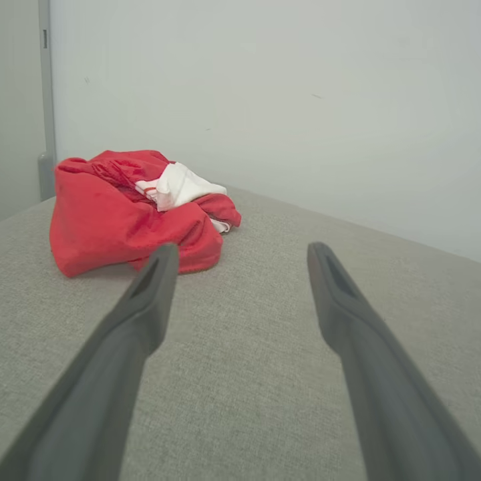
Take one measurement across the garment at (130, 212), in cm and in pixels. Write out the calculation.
True span ≈ 18.8 cm
Edge pixels: (52, 215), (236, 209)
Span in pixels = √((236 - 52)² + (215 - 209)²) = 184 px
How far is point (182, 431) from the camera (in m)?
0.199
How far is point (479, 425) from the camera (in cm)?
23.4
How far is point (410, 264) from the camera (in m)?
0.420
